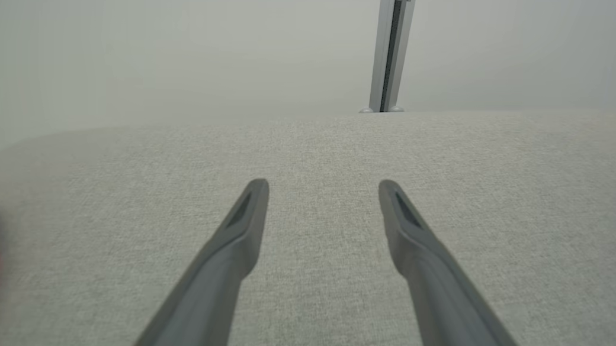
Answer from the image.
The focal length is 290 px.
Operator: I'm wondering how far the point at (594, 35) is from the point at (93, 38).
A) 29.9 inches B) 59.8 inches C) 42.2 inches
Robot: C
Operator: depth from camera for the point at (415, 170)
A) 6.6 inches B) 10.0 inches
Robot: B
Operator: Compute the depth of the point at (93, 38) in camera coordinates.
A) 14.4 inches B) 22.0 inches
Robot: B
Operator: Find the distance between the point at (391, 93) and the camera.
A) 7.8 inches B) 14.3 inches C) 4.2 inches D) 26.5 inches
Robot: D
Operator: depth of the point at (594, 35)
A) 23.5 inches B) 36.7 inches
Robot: A
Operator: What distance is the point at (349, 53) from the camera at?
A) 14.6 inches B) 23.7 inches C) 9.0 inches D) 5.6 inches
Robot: B
